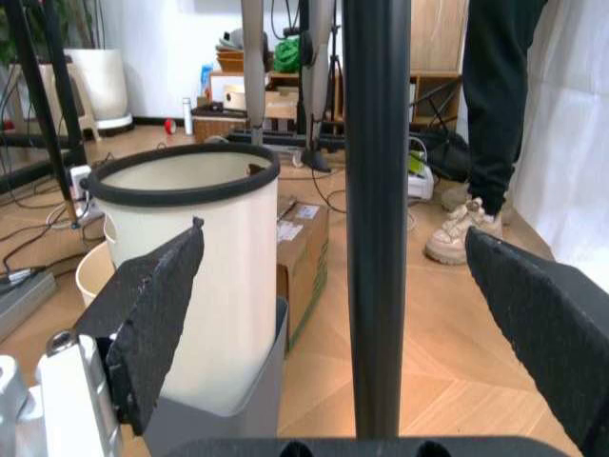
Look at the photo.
### Give me the depth of pixel (188,177). Round it.
Approximately 48 centimeters.

### Give me the depth of pixel (540,236). Round it.
Approximately 111 centimeters.

### Give me the depth of pixel (75,89). Round it.
Approximately 226 centimeters.

